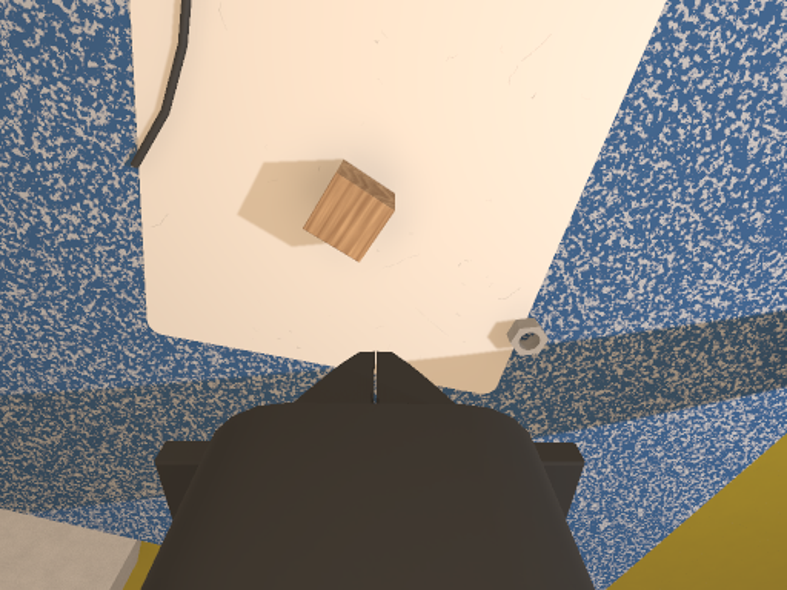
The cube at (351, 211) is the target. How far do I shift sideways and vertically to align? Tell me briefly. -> Approximately 1.6cm to the left and 0.7cm up.
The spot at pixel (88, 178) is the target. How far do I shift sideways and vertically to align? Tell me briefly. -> Approximately 19.7cm to the left and 1.7cm up.
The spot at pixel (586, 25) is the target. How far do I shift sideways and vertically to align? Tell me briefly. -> Approximately 12.1cm to the right and 10.5cm up.
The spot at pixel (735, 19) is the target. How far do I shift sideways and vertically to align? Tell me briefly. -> Approximately 20.6cm to the right and 10.8cm up.
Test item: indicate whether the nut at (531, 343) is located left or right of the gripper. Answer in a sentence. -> It's right for the nut at (531, 343).
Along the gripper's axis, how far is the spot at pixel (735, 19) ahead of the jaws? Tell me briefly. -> About 17.3cm.
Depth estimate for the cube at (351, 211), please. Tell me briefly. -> About 25.4cm.
